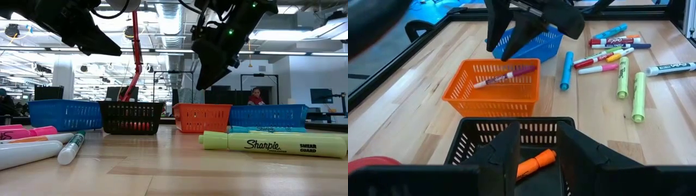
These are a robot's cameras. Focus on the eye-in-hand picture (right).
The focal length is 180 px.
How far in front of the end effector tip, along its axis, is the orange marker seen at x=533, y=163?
3.6 in
